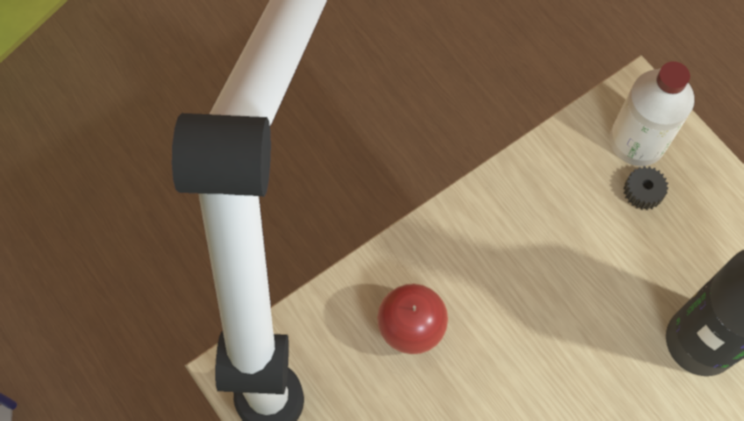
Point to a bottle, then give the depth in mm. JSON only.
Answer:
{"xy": [652, 114], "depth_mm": 1039}

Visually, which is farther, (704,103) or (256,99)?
(704,103)

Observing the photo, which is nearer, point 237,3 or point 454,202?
point 454,202

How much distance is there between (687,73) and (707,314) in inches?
9.50

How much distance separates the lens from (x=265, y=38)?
74.4 cm

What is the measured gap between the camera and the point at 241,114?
0.678 meters

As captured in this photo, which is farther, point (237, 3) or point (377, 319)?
point (237, 3)

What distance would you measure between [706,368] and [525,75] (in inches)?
46.72

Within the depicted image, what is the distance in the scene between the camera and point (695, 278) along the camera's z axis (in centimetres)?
109.1

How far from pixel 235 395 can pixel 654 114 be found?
503 millimetres

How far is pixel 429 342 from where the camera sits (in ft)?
3.331

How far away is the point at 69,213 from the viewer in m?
2.014

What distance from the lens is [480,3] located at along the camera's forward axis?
7.189 ft

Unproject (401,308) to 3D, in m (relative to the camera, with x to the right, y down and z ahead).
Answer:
(0.029, 0.096, 1.011)

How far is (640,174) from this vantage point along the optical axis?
1.113 metres

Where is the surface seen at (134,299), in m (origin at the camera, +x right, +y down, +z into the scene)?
(-0.449, 0.169, 1.950)

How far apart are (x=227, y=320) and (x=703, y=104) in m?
1.551

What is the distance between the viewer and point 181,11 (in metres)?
2.183
